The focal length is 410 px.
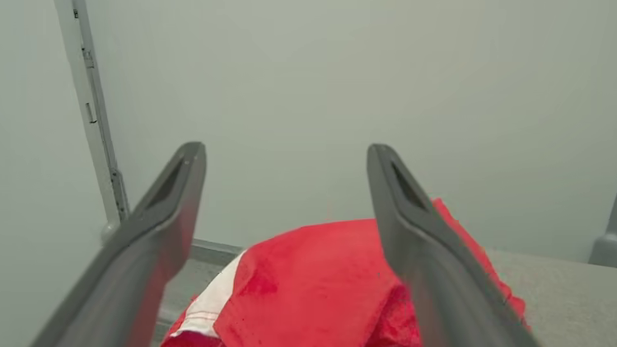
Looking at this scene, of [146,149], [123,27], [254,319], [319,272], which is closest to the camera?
[254,319]

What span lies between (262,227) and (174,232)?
793 mm

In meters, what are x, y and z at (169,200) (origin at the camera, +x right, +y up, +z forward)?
(-0.029, -0.006, 0.083)

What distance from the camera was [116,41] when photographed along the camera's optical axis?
2.509ft

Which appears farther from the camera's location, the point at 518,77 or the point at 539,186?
the point at 539,186

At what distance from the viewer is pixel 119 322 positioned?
63mm

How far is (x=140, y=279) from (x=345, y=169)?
692 mm

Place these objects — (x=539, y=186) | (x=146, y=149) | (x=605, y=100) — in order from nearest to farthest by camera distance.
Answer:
(x=605, y=100)
(x=539, y=186)
(x=146, y=149)

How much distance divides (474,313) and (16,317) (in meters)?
0.692

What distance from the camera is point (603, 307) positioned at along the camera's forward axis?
0.368 m

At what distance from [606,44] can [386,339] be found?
552mm

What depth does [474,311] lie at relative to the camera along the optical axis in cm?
6.9

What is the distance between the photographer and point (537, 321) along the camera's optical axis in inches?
13.83

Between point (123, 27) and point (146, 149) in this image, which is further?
point (146, 149)

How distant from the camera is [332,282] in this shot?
11.26 inches

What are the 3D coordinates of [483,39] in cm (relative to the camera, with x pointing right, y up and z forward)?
(25.9, 19.9, 60.2)

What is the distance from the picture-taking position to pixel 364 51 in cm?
65.3

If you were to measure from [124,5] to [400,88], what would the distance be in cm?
54.4

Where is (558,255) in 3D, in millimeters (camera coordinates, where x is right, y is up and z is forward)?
(416, -136, 717)

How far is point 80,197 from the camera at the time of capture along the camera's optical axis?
62.5 cm

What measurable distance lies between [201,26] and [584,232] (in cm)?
73.6

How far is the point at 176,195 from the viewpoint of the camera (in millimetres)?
85
